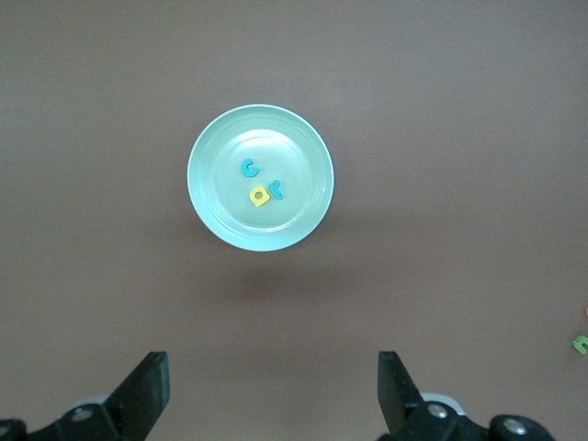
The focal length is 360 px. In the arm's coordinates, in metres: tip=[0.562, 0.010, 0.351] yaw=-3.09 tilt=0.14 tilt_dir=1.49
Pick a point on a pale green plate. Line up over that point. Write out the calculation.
Pale green plate: at (303, 137)
Where the gripper would land: (294, 212)
Offset right in the picture ≈ 0.015 m
Offset up in the picture ≈ 0.102 m
Picture right, in the arm's axes = (cos(yaw), sin(yaw)) = (cos(-3.09), sin(-3.09)) = (-0.999, -0.052)
Picture up, in the arm's axes = (-sin(yaw), cos(yaw)) = (0.052, -0.999)
Move = offset right × picture right + offset up × picture up = 0.015 × (-0.999, -0.052) + 0.102 × (0.052, -0.999) = (-0.010, -0.103) m
New position = tip + move = (0.562, 0.010) + (-0.010, -0.103) = (0.552, -0.093) m
Length of the move = √((-0.010)² + (-0.103)²) = 0.103 m
Lined up to begin with (within 0.02 m)? 0.103 ≥ 0.02, so no
